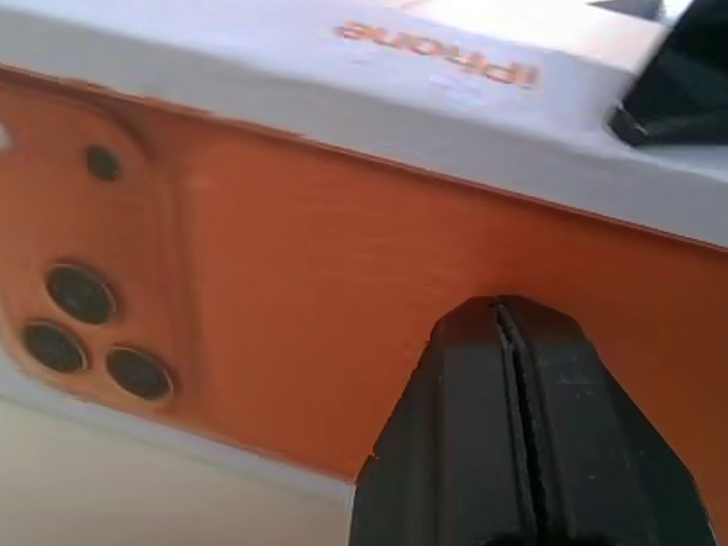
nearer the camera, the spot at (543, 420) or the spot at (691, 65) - The spot at (543, 420).
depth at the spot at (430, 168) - 0.095 m.
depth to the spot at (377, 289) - 0.109 m.
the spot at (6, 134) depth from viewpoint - 0.117 m.
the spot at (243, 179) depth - 0.107 m.
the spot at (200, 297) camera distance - 0.124 m.
